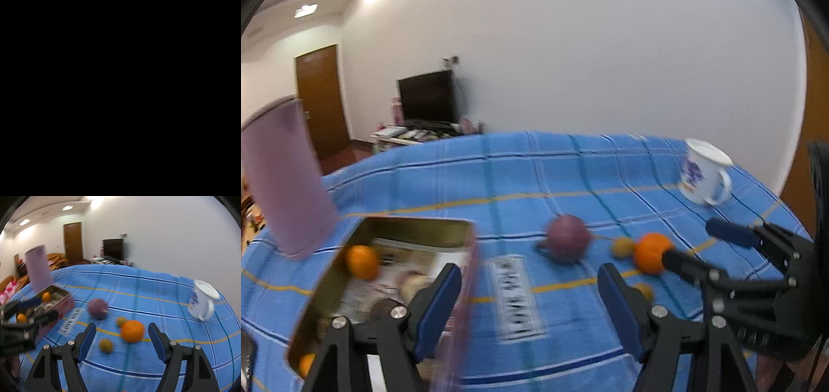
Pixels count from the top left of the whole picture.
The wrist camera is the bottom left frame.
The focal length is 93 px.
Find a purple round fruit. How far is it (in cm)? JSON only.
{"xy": [98, 310], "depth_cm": 20.1}
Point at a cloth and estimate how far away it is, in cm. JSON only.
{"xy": [150, 289], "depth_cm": 32.1}
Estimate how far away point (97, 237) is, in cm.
236.3
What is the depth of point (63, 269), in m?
0.426
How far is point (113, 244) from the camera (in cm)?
170.0
